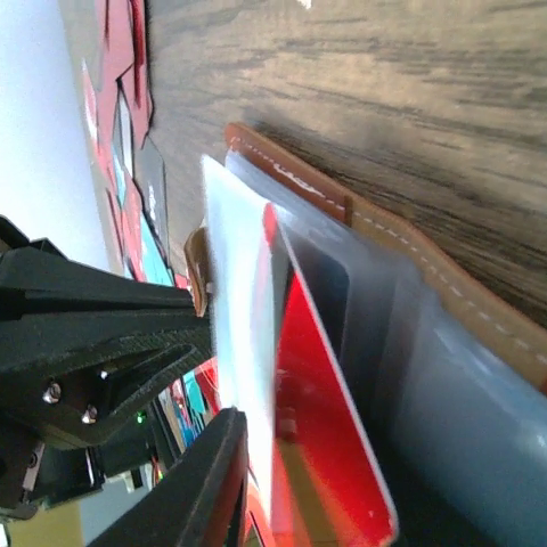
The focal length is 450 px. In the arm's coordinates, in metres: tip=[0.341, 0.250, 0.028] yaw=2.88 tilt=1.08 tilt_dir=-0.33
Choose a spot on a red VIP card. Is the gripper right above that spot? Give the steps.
Red VIP card: pixel (325, 467)
Where the gripper would land: (304, 428)
Gap right in the picture ≈ 0.008 m
Gap up in the picture ≈ -0.004 m
Picture right, in the arm's axes = (cos(yaw), sin(yaw)) = (cos(2.88), sin(2.88)) = (-0.966, 0.259)
Picture up, in the arm's axes = (-sin(yaw), cos(yaw)) = (-0.259, -0.966)
Move = gap right · picture right + gap up · picture up = 0.008 · (-0.966, 0.259) + (-0.004) · (-0.259, -0.966) = (-0.007, 0.006) m
New position = tip + move = (0.341, 0.250) + (-0.007, 0.006) = (0.334, 0.256) m
Length of the move = √((-0.007)² + 0.006²) = 0.009 m
Lined up (within 0.02 m)? 0.009 < 0.02, so yes
